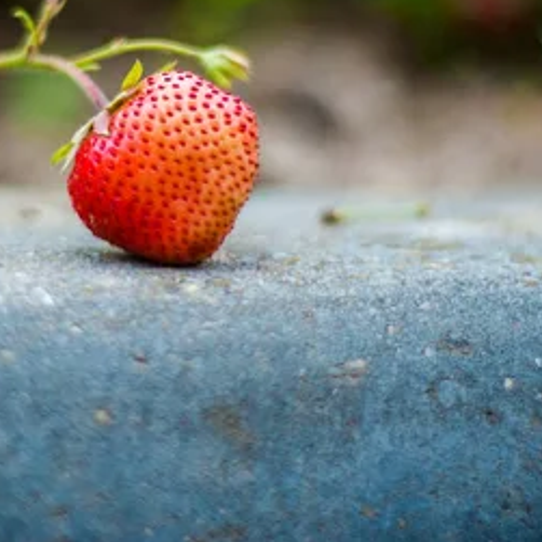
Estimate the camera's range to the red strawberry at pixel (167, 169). Roughly 11.4 inches.
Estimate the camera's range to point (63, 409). Roughly 10.4 inches.
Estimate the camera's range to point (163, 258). Roughly 11.5 inches.
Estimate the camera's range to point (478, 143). Roughly 22.5 inches.
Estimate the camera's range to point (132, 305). Roughly 10.7 inches.
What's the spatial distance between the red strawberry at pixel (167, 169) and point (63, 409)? My estimate is 1.7 inches.
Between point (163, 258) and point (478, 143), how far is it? ~11.6 inches
